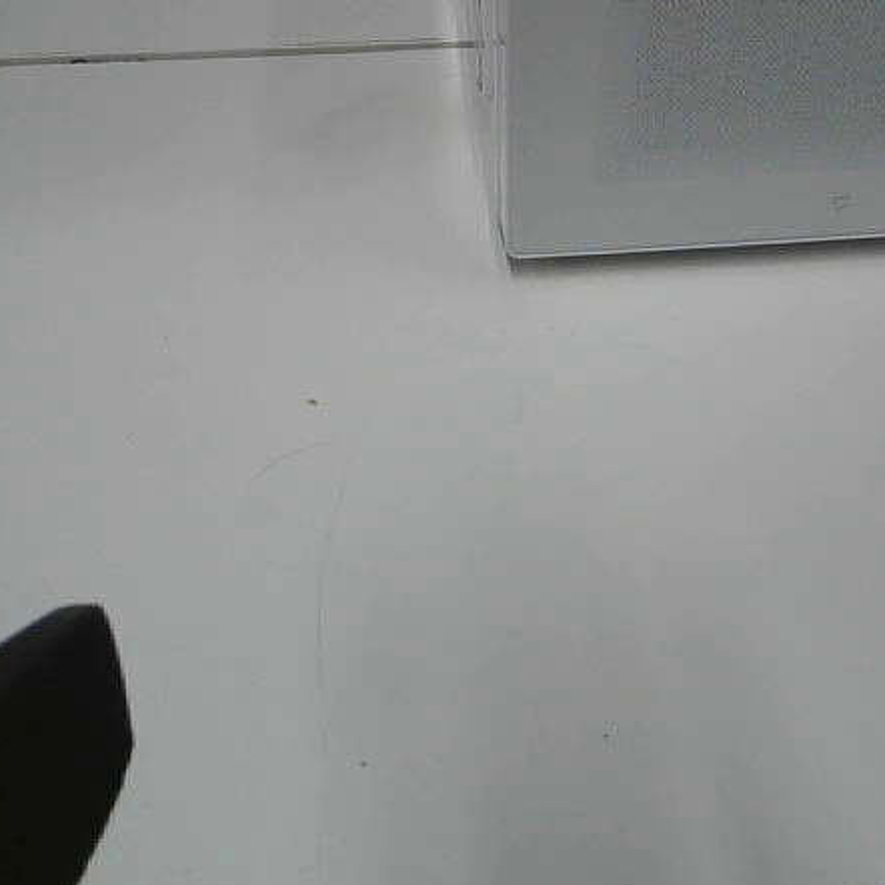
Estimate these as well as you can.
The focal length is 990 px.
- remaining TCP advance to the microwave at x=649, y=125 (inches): 15.6
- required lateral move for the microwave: right
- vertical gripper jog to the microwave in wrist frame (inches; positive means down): -1.7
